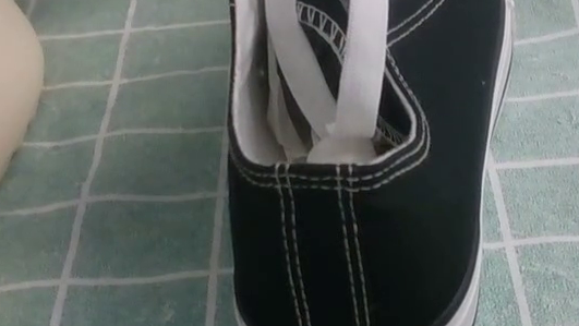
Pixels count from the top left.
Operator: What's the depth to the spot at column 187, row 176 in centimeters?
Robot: The camera is 36.4 centimetres from the spot at column 187, row 176.
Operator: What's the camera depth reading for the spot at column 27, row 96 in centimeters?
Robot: Roughly 39.6 centimetres.
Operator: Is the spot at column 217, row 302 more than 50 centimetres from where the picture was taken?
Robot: No
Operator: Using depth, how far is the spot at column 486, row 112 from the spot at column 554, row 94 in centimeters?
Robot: 6.8 centimetres
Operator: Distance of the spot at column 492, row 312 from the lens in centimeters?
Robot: I'd say 29.3 centimetres.
